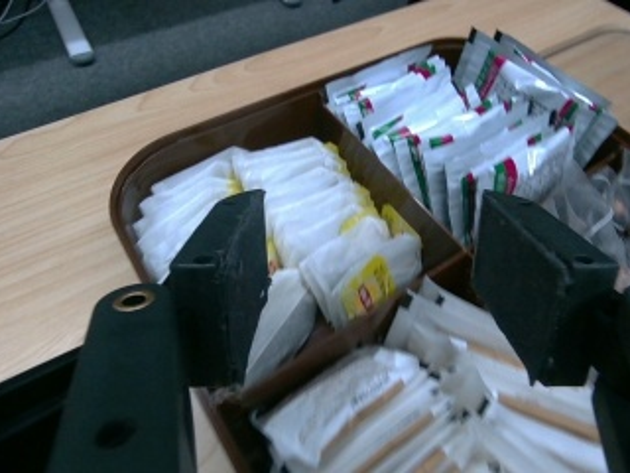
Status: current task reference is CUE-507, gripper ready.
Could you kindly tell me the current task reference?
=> The current task reference is CUE-507.
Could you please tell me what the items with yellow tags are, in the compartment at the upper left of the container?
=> They look like white tea bags with yellow tags.
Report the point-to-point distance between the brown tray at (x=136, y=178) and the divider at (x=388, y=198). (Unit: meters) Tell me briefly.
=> Straight line: 0.126 metres.
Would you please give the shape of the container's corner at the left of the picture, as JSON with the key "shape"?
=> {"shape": "rounded"}
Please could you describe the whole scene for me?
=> A brown compartmented container sits on a light wood-patterned table and holds several kinds of small white and silvery packets. Two black gripper fingers reach in from the sides of the view, and a dark grey floor is visible in the background.
